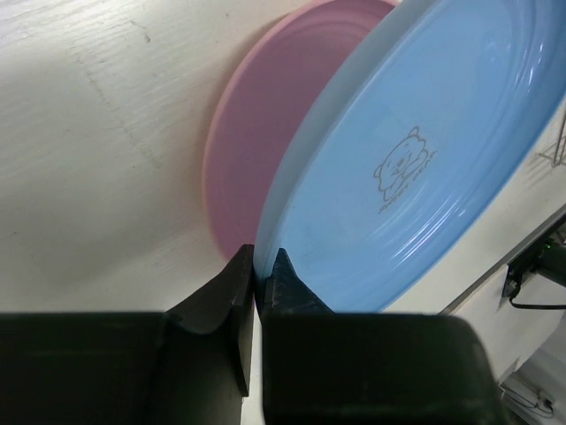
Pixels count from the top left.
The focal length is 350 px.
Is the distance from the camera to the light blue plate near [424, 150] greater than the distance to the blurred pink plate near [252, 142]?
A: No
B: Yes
A
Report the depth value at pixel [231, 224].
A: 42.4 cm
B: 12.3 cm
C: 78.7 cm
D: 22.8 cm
D
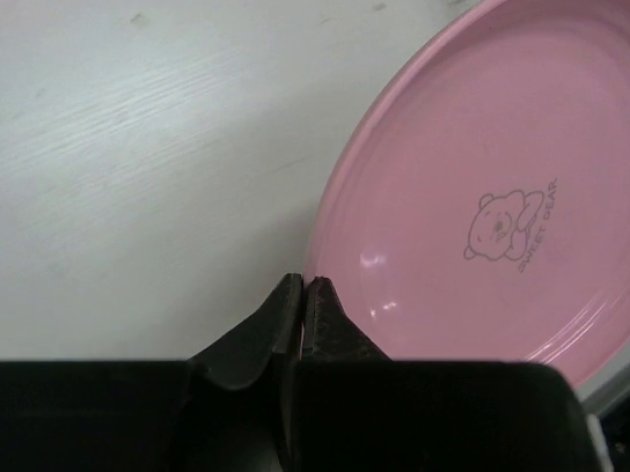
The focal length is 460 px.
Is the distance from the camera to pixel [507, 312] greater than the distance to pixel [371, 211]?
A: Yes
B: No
A
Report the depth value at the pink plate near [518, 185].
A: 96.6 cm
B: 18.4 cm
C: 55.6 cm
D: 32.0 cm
B
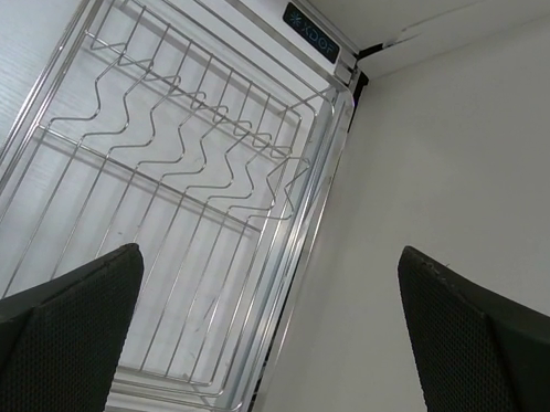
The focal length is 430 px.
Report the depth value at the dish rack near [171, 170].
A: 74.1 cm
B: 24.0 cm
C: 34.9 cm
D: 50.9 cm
D
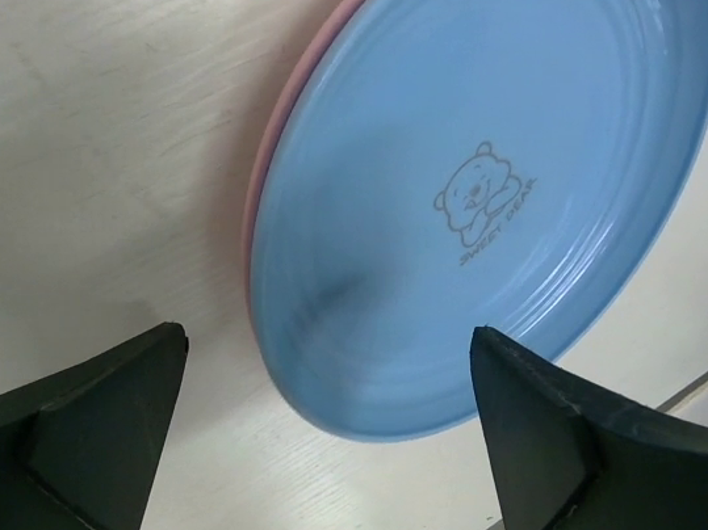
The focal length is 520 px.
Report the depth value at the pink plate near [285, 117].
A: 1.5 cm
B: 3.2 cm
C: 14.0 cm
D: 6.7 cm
C
